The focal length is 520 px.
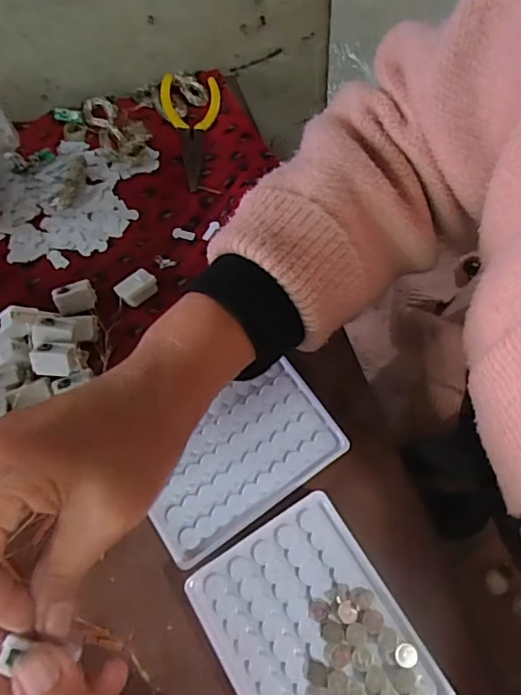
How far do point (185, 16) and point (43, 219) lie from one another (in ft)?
0.703

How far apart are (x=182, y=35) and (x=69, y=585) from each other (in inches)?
17.55

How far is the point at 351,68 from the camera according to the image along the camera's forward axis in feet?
5.095

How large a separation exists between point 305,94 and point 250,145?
0.154 m

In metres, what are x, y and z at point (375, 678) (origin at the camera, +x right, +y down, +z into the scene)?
(0.062, 0.175, 0.280)

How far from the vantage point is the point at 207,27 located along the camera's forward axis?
0.465 m

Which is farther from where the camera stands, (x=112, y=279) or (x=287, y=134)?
(x=287, y=134)

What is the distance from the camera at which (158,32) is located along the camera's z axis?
0.455 metres

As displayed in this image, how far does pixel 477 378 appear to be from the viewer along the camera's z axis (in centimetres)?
28.0

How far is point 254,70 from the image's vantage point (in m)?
0.516

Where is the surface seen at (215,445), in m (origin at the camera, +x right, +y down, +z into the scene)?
(-0.029, 0.065, 0.357)

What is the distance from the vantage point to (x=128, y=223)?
0.431 m

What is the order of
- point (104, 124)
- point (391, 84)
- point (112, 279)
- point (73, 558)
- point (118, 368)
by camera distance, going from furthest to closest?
point (104, 124) > point (112, 279) > point (391, 84) > point (118, 368) > point (73, 558)

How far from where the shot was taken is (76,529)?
220 mm

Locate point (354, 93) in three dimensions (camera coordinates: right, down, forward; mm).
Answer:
(58, -155, 311)

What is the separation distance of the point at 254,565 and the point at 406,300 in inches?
10.64

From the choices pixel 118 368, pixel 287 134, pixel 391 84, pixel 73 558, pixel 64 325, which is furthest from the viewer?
pixel 287 134

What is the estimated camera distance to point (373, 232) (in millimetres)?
298

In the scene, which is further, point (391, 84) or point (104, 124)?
point (104, 124)

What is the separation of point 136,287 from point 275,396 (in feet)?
0.423

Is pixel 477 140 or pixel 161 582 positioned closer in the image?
pixel 477 140

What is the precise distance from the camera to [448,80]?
0.254m

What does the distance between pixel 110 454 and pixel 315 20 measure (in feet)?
1.523
